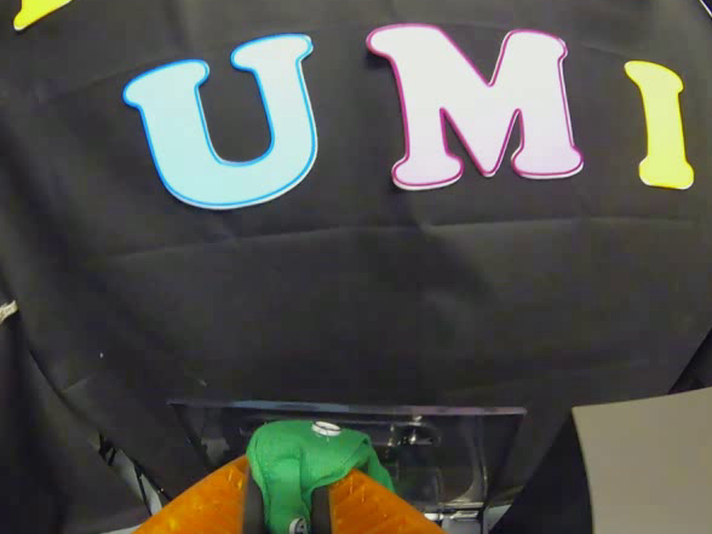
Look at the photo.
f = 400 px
Less than 30 cm between the lens and the spot at <127, 27>? Return a boolean.
False
Less than 110 cm between the lens and the spot at <345, 245>? Return a boolean.
True
Less than 30 cm between the lens and the spot at <298, 187>? Return a boolean.
False
Less than 20 cm between the lens and the spot at <105, 141>? Return a boolean.
False
Less than 21 cm between the lens and the spot at <177, 27>? Return a boolean.
False
Less than 90 cm between the lens and the spot at <183, 195>? Return a boolean.
True
What's the camera depth reading for the spot at <564, 475>? No need to be exact.
About 28 cm
